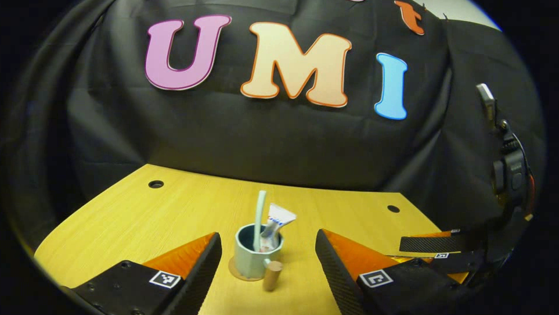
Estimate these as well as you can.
ok so pixel (241, 38) and the wooden handle seen at (271, 276), which one is further away from the camera in this shot
Pixel (241, 38).

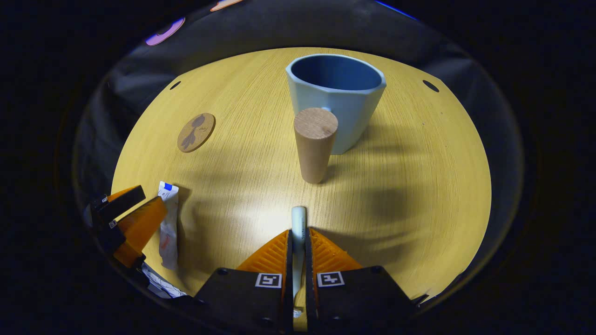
ok so the toothbrush seen at (298, 221) and pixel (273, 257), which one is further away from the camera in this shot
The toothbrush seen at (298, 221).

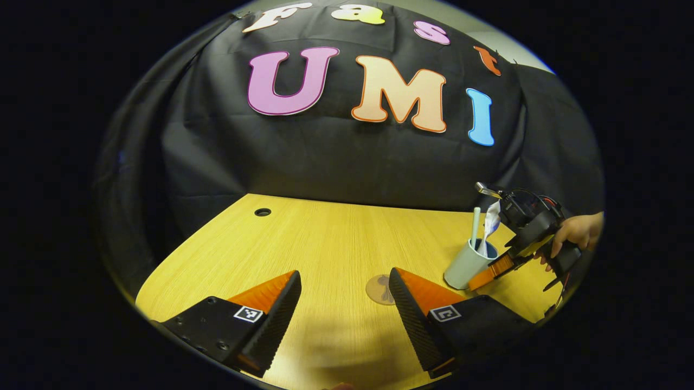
ok so the table seen at (335, 239) and the coaster seen at (381, 288), which one is further away from the camera in this shot
The table.

